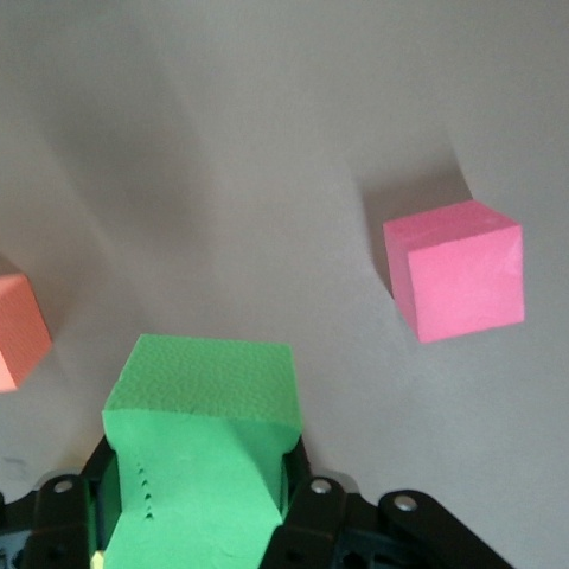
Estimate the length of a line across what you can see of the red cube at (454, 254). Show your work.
Physical size ≈ 8.0 cm
Edge pixels: (444, 206), (472, 333)
Apparent size = √((472 - 444)² + (333 - 206)²) = 130 px
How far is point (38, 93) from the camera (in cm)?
28.2
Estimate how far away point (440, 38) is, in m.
0.26
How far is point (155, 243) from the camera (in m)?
0.32
